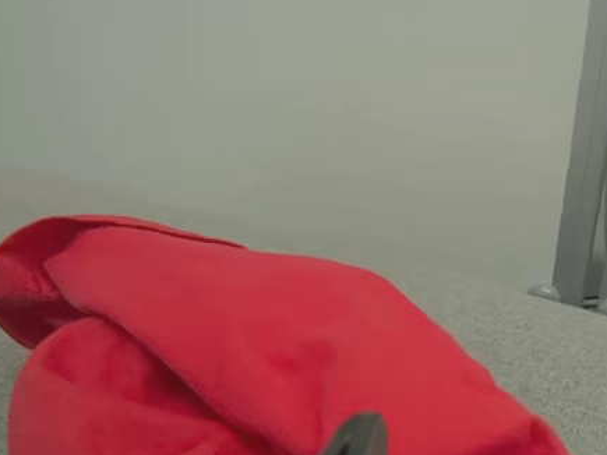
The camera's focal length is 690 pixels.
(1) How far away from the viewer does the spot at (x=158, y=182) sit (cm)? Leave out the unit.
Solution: 97.9
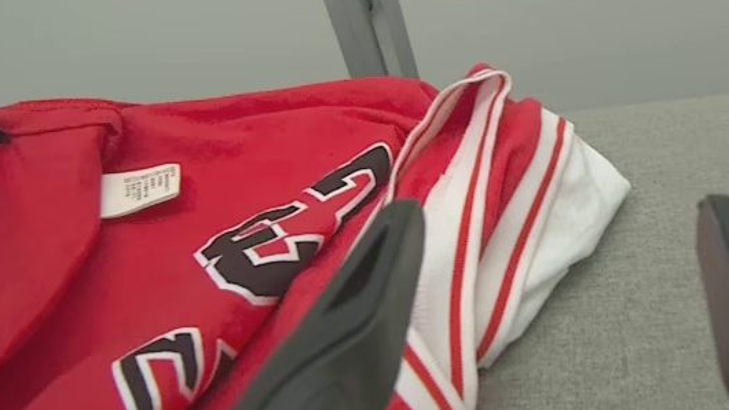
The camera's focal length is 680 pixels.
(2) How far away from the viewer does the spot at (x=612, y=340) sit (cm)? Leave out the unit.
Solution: 22.1
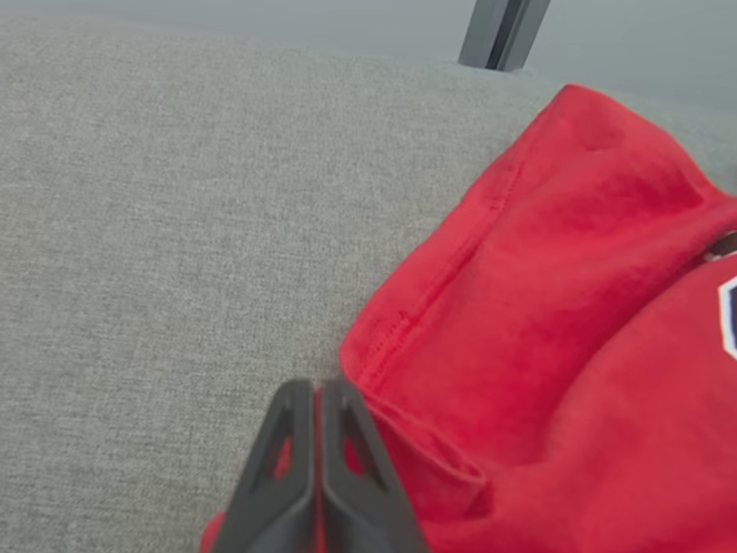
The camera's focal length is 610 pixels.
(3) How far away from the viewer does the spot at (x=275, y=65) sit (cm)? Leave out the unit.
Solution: 32.7
